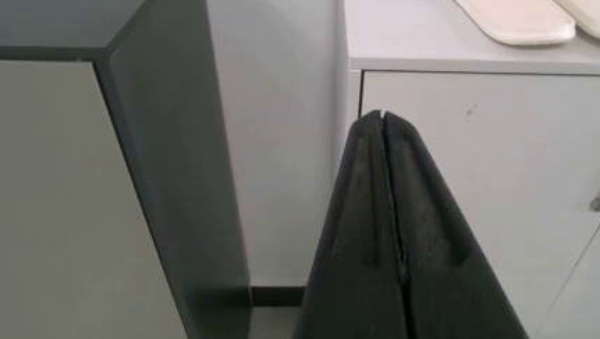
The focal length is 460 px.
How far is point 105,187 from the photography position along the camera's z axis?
37.9 centimetres

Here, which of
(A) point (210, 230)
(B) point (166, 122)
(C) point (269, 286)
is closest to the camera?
(B) point (166, 122)

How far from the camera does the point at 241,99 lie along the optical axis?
2.028 ft

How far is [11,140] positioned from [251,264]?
1.927 feet

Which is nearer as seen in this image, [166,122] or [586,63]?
[586,63]

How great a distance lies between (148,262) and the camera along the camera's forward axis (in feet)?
1.485

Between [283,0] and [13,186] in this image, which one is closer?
[13,186]

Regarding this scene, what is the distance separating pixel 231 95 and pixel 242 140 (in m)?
0.077

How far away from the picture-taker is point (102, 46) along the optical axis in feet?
0.979

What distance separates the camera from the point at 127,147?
345 mm

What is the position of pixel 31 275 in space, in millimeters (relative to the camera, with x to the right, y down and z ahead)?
(-258, 102, 469)

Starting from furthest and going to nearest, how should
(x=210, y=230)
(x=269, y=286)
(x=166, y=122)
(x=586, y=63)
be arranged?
(x=269, y=286), (x=210, y=230), (x=166, y=122), (x=586, y=63)

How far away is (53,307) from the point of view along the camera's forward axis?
0.512 metres

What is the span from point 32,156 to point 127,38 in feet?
0.390

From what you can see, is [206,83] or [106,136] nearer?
[106,136]

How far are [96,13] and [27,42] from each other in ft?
0.170

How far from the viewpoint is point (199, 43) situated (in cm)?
51.2

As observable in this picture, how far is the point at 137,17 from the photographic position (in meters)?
0.339

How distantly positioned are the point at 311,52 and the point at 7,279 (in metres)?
0.401

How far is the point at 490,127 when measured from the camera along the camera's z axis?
1.056 feet

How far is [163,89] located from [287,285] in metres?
0.536

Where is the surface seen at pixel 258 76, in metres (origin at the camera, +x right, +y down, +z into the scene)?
(-0.053, -0.121, 0.592)

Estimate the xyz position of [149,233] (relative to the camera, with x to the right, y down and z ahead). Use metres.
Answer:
(-0.131, 0.056, 0.419)
